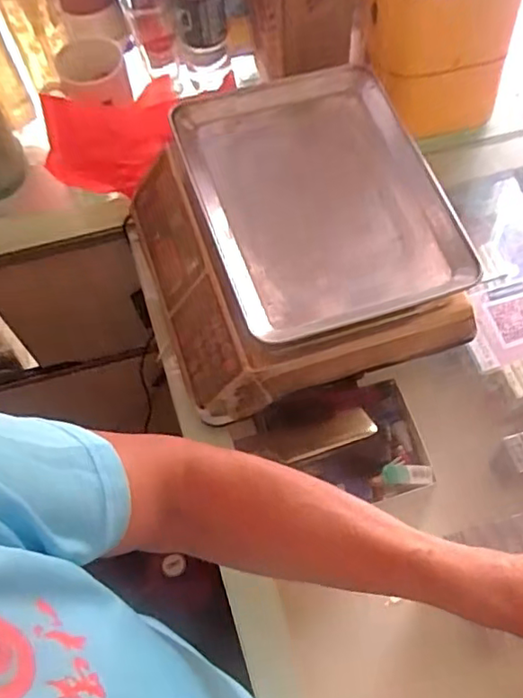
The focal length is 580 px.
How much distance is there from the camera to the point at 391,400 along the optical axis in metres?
0.855

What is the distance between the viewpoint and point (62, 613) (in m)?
0.256

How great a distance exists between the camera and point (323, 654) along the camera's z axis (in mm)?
774

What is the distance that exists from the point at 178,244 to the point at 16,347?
39.4 centimetres

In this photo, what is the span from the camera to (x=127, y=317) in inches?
36.62

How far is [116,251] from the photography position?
0.830 meters

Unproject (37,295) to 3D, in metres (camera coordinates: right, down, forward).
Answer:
(-0.298, -0.050, 0.875)

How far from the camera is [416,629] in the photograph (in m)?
0.736

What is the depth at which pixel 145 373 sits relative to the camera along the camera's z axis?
1.009 metres

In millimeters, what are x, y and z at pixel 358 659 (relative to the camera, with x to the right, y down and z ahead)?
(142, 461, 753)

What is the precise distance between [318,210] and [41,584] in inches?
20.46

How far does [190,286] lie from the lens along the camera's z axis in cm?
68.0

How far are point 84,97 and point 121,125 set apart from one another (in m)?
0.045

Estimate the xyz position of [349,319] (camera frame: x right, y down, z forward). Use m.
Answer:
(0.085, -0.017, 0.565)

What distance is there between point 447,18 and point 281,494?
63.9 cm

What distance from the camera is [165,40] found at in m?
0.893

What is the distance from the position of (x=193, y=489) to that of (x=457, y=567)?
0.586 ft
